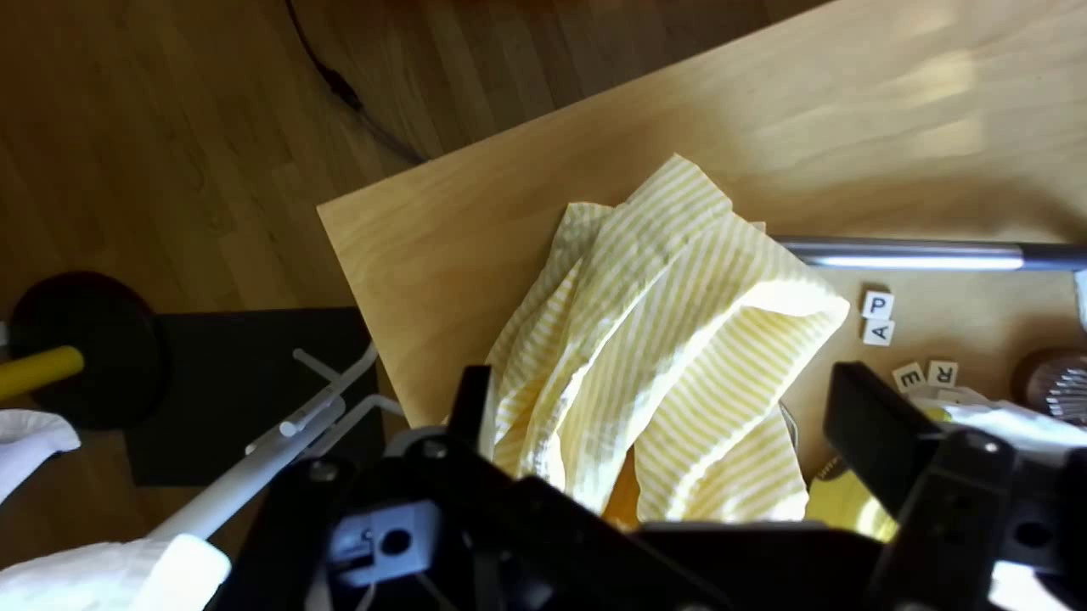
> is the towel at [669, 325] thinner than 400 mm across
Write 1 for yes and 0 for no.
1
